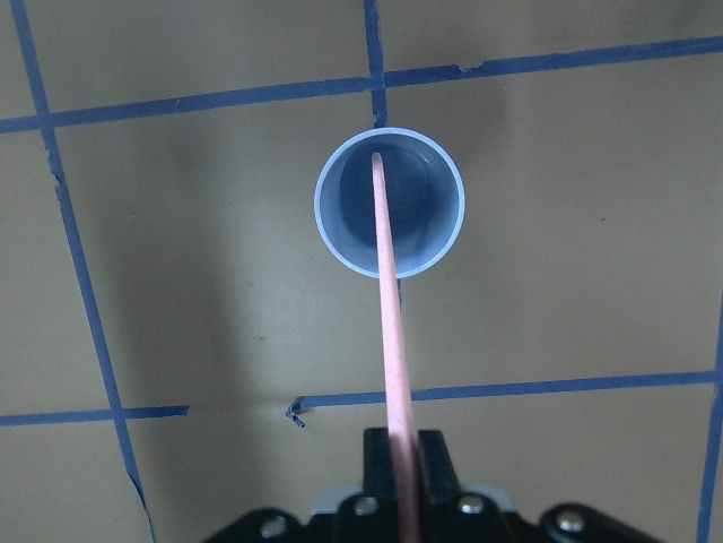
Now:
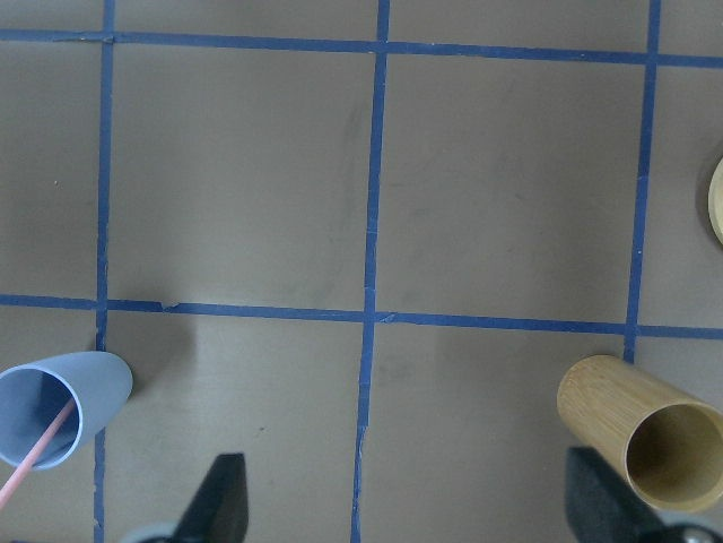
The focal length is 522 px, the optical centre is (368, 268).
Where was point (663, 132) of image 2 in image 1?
out of view
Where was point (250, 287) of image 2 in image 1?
[582, 22]
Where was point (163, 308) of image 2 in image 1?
[462, 72]
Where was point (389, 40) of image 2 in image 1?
out of view
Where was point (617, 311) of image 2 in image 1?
out of view
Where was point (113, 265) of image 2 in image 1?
[388, 21]
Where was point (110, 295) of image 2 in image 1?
[387, 66]
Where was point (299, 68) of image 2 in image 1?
out of view
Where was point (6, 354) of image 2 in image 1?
[260, 170]
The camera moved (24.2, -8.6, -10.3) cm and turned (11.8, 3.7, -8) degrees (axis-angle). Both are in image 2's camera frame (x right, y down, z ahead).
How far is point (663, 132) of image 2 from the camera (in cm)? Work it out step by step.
Match in image 1: out of view, so can't triangulate
Depth ≈ 46.0 cm
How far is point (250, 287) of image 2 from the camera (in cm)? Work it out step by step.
Match in image 1: (582, 22)
Lens distortion: small
With the camera's turn undone = (582, 22) rotated by (-11.8, -3.7, 8) degrees = (553, 174)
Shift in x = 553 - 250 = 303 px
Pixels from centre = 553 - 368 = 185 px
Depth = (focal length * move right - pixels from centre * move ahead) / shift = (522 * 24.2 - 185 * (-10.3)) / 303 = (12632.4 - (-1905.5)) / 303 = 14537.9 / 303 = 48.0 cm
